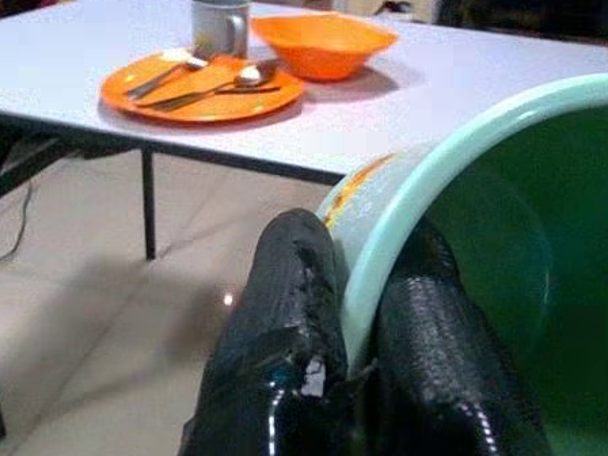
**Tell me the distance between the spot at x=171, y=135 and the spot at x=212, y=116. In mm, please.**
They're about 42 mm apart.

**Measure how far the spot at x=496, y=345 and the spot at x=429, y=158 are from each other. In mm, please.**
Approximately 24 mm.

**Need depth of the spot at x=249, y=95 from the camera. In mm, please.**
Approximately 591 mm.

**Does the spot at x=171, y=135 appear closer to the camera than the spot at x=388, y=377 in this picture? Return a boolean.**
false

**quick check: the spot at x=212, y=116 or the spot at x=339, y=344 closer to cam?**
Should be the spot at x=339, y=344.

**Estimate the real-world distance between the spot at x=249, y=95 and the spot at x=339, y=344. In mm, please.**
About 556 mm, straight-line.

